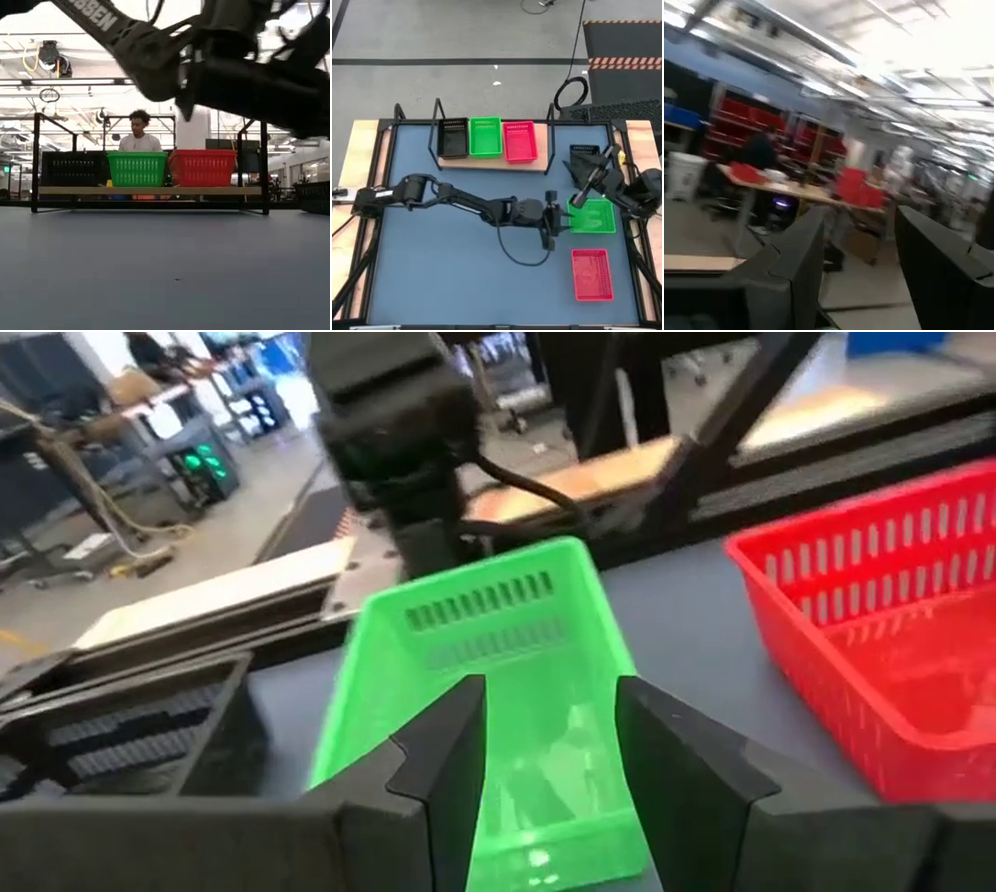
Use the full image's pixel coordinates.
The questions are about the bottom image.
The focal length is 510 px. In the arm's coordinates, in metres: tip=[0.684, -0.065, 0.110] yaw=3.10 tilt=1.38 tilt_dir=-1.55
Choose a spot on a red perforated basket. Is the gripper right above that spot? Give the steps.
Red perforated basket: pixel (895, 628)
Going straight down, the gripper lands at: (594, 839)
Error right in the image ≈ 0.142 m
Error up in the image ≈ 0.102 m
Image right, in the arm's axes = (cos(yaw), sin(yaw)) = (cos(3.10), sin(3.10)) = (-0.999, 0.042)
Image up, in the arm's axes = (-sin(yaw), cos(yaw)) = (-0.042, -0.999)
Move = error right × image right + error up × image up = 0.142 × (-0.999, 0.042) + 0.102 × (-0.042, -0.999) = (-0.146, -0.096) m
Target = tip + move = (0.684, -0.065) + (-0.146, -0.096) = (0.538, -0.161) m
Distance to move = √((-0.146)² + (-0.096)²) = 0.175 m
Lined up (within 0.02 m)? 0.175 ≥ 0.02, so no
